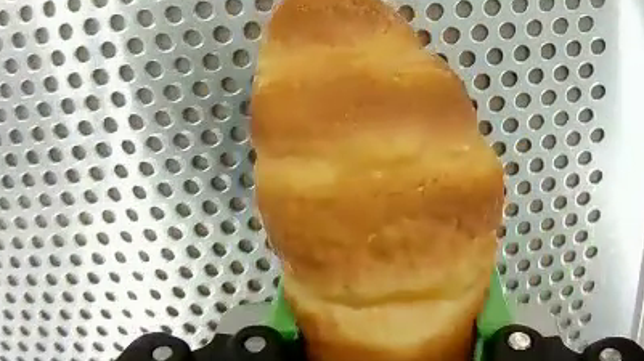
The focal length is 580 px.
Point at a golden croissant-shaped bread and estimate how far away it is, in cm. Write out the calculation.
Location: (381, 186)
Opposite edges: (268, 231), (500, 217)
Size in the image = √((500 - 268)² + (231 - 217)²) = 232 px
True size ≈ 4.5 cm
Depth = focal length × true size / size in the image = 580 × 4.5 / 232 = 11.2 cm
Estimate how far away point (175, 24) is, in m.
0.14
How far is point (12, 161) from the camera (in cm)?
14.9
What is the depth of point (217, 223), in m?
0.16
